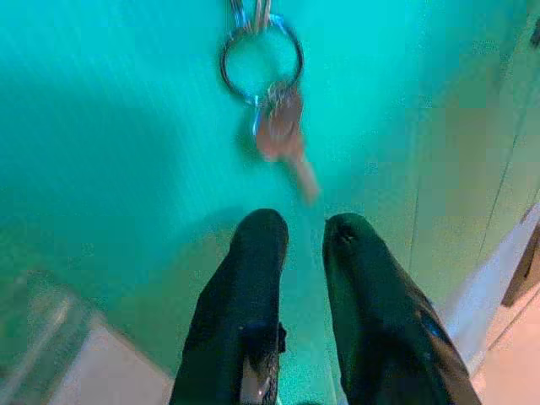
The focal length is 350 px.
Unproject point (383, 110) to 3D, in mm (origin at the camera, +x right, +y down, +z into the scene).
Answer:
(44, -36, 137)

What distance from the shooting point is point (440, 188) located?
207 mm

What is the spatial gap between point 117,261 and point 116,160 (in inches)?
1.16

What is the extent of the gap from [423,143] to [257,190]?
0.331 feet

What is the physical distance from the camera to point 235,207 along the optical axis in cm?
11.2

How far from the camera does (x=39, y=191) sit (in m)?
0.078

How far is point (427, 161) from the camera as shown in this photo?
181 mm

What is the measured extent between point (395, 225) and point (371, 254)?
0.123 m

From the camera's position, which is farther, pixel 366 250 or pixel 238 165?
pixel 238 165

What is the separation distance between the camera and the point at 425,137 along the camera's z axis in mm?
168

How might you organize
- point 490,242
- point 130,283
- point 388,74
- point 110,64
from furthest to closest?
point 490,242 > point 388,74 > point 130,283 > point 110,64

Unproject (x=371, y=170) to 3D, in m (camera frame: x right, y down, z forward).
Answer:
(0.043, -0.014, 0.150)

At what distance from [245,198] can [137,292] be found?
4.4 cm

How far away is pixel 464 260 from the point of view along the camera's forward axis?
31.5 cm

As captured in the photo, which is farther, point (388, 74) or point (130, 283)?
point (388, 74)

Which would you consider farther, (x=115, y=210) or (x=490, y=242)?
(x=490, y=242)

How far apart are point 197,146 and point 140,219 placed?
0.026 m

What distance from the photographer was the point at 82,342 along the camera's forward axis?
0.323 ft

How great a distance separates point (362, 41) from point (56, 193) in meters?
0.101

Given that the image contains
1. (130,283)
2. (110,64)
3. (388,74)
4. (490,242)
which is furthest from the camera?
(490,242)

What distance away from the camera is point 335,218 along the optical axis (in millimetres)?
93

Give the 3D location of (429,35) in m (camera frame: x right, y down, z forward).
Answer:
(0.062, -0.066, 0.135)

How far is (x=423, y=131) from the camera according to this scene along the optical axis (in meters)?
0.164
